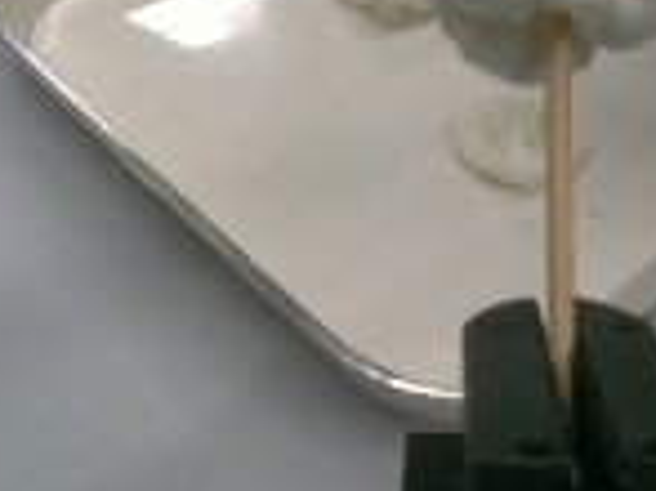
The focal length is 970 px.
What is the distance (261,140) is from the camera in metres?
0.197

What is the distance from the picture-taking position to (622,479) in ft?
0.231

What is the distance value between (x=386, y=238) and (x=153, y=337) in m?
0.046

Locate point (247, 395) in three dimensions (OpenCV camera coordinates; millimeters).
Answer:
(-13, 25, 160)

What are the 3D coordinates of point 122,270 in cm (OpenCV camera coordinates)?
(-3.5, 0.5, 17.6)

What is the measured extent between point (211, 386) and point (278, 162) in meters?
0.052

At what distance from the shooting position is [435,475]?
0.083m

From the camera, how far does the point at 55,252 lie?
0.178 metres

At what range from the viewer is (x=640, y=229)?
0.188 m

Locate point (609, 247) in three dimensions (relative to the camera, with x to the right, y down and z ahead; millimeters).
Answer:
(55, 0, 184)

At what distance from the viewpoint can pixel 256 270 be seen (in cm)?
15.5

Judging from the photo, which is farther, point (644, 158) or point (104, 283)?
point (644, 158)

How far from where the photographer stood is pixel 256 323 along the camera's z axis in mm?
170

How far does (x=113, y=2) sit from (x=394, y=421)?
0.118 m

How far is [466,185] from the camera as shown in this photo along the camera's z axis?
0.631ft

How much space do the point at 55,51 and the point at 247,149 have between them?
4.7 centimetres

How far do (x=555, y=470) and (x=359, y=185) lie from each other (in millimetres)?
122

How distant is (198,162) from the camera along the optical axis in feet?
0.632

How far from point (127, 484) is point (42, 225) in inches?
2.18
